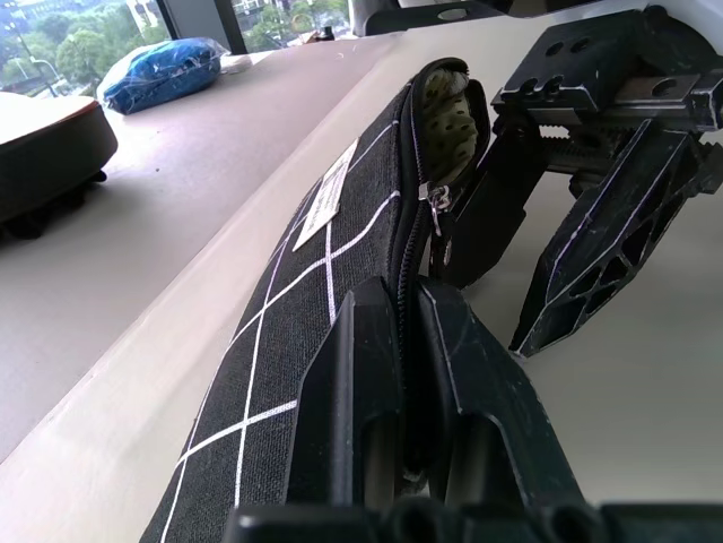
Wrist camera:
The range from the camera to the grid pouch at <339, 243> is 12.5 centimetres.
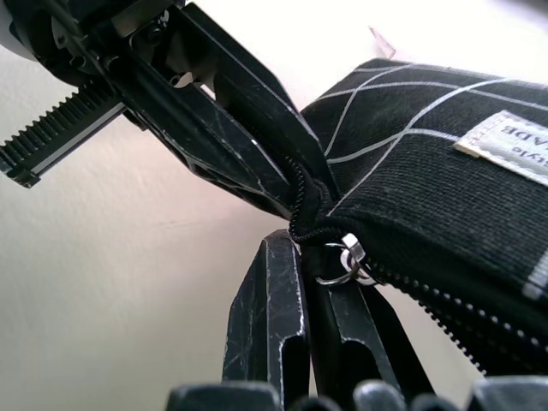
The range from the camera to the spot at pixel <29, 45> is 9.3 centimetres.
